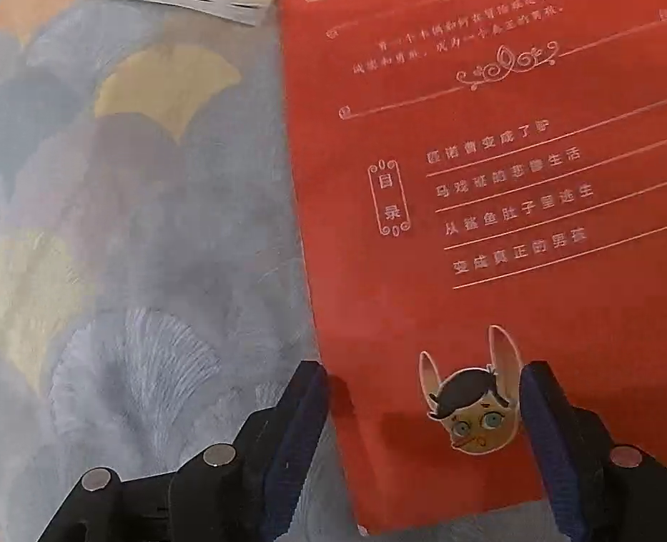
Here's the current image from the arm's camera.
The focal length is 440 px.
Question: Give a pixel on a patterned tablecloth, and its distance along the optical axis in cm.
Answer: (68, 209), 12.3 centimeters

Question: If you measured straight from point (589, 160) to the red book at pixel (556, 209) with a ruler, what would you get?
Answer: My estimate is 1.8 centimeters.

